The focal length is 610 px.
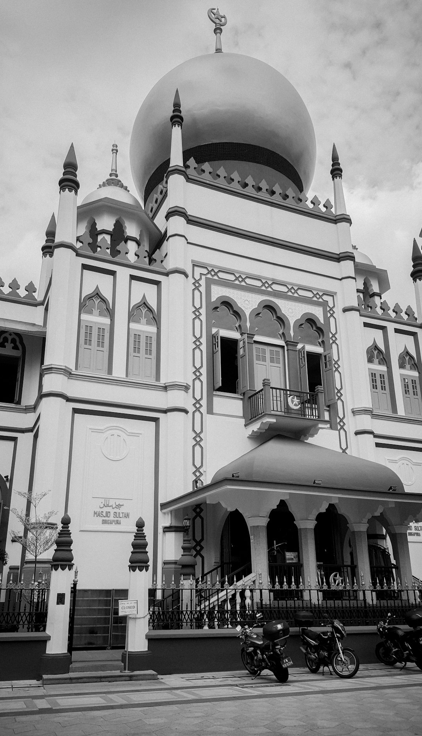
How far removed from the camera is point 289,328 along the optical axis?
1628cm

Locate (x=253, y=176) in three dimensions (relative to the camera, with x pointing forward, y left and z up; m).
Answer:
(18.94, -1.32, 5.93)

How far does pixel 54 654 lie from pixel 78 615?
9.82 feet

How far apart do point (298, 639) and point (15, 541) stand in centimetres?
604

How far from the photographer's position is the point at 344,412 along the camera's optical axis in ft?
52.7

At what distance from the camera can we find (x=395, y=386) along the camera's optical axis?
17219 mm

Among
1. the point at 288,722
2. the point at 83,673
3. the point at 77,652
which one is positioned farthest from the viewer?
the point at 77,652

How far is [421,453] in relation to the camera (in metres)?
16.8

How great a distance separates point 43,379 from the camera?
13.2 metres

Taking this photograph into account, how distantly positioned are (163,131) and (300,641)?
1542 cm

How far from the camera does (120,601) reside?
30.2ft

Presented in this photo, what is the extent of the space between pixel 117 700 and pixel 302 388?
31.4ft

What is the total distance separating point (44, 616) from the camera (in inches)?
373

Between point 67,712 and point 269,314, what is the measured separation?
11.5 metres

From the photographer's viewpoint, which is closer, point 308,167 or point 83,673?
point 83,673

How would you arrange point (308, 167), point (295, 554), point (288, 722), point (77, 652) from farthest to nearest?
point (308, 167) > point (295, 554) > point (77, 652) > point (288, 722)

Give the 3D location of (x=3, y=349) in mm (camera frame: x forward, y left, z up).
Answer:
(15047, 5120, 458)

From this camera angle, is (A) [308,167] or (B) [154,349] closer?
(B) [154,349]

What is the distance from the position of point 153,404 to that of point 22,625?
5815mm

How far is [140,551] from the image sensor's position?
9.79 meters

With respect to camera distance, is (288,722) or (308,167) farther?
(308,167)

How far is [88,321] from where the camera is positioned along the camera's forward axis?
1418 centimetres

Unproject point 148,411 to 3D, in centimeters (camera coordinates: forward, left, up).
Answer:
(1395, 142, -100)
